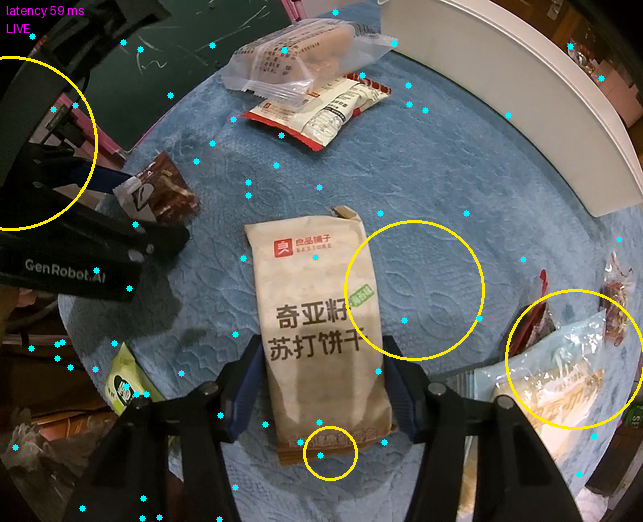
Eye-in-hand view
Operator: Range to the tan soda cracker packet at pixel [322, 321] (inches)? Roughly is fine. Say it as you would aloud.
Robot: Four inches
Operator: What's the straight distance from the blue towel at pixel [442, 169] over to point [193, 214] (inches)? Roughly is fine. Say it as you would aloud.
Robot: Six inches
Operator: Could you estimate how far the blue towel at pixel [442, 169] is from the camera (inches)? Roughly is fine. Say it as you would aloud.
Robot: Five inches
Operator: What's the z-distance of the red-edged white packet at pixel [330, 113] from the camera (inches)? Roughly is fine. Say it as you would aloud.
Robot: Five inches
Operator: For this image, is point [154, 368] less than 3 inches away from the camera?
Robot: No
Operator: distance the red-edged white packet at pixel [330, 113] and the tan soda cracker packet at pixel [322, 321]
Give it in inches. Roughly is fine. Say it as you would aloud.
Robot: Five inches
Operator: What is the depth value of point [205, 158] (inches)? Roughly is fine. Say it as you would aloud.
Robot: Six inches
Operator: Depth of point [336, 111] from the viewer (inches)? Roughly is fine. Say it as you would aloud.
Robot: Five inches
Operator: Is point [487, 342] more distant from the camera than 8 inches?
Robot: No
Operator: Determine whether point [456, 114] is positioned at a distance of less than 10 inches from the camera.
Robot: Yes
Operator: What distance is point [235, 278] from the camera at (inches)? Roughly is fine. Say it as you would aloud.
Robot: Five inches
